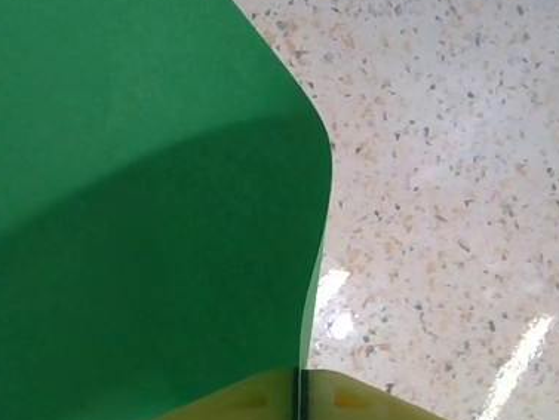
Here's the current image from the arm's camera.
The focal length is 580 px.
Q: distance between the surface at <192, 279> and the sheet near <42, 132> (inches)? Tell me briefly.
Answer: Roughly 1.8 inches in a straight line.
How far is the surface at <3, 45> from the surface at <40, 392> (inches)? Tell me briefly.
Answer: Approximately 2.8 inches.
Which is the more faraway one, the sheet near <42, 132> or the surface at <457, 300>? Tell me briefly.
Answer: I'd go with the surface at <457, 300>.
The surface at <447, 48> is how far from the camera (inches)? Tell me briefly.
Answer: Estimated at 7.7 inches.
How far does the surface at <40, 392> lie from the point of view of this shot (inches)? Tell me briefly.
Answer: Approximately 4.7 inches.
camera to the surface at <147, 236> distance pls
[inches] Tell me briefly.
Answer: Roughly 5.1 inches from the viewpoint.
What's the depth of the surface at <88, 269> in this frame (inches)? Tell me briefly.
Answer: It's about 4.9 inches away.
